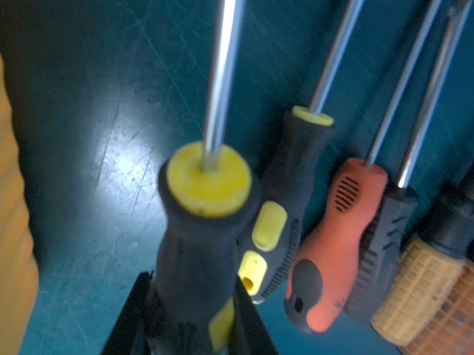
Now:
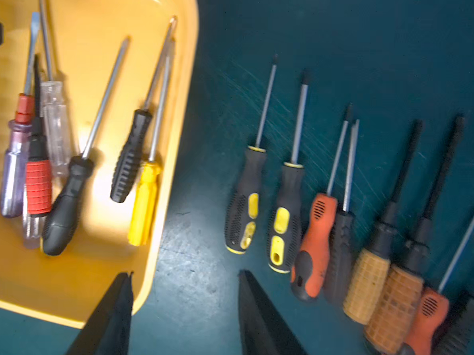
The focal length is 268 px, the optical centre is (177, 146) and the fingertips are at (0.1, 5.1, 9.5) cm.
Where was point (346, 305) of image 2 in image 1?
[378, 319]
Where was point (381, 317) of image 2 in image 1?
[432, 333]
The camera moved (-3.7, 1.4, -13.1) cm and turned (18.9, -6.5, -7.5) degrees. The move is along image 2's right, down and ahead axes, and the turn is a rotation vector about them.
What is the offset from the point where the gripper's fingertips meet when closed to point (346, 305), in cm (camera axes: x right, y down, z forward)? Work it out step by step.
In image 1: (378, 319)
Lens distortion: small
With the camera's turn undone = (378, 319) rotated by (-18.9, 6.5, 7.5) degrees = (486, 574)
Disparity in y = 574 - 305 = 269 px
Pixels from centre = 574 - 146 = 428 px
Depth = (focal length · move down - pixels from centre · move ahead) / disparity = (268 · 1.4 - 428 · (-13.1)) / 269 = (375.2 - (-5606.8)) / 269 = 5982 / 269 = 22.2 cm
Right of the camera ≈ 14.1 cm
Down from the camera ≈ 12.3 cm
From the fingertips = (right, down, depth) - fingertips = (14.1, 12.3, 22.2) - (0.1, 5.1, 9.5) = (14.0, 7.2, 12.7) cm
If I closed now, would that point be between the fingertips? no
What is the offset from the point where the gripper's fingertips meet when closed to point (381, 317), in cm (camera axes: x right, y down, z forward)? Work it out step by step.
In image 1: (432, 333)
Lens distortion: small
With the camera's turn undone = (432, 333) rotated by (-18.9, 6.5, 7.5) degrees = (594, 637)
Disparity in y = 637 - 317 = 320 px
Pixels from centre = 637 - 146 = 491 px
Depth = (focal length · move down - pixels from centre · move ahead) / disparity = (268 · 1.4 - 491 · (-13.1)) / 320 = (375.2 - (-6432.1)) / 320 = 6807.3 / 320 = 21.3 cm
Right of the camera ≈ 16.3 cm
Down from the camera ≈ 12.8 cm
From the fingertips = (right, down, depth) - fingertips = (16.3, 12.8, 21.3) - (0.1, 5.1, 9.5) = (16.2, 7.7, 11.8) cm
If I closed now, would that point be between the fingertips? no
